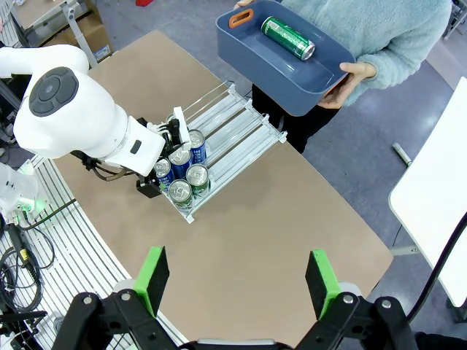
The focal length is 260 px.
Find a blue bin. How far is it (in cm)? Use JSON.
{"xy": [317, 76], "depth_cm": 62.0}
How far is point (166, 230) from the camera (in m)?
0.684
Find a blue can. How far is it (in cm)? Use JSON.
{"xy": [180, 158], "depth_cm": 59.3}
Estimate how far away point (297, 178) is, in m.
0.746
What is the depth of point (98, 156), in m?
0.350
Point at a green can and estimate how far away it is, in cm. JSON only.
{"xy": [197, 173], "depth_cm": 58.7}
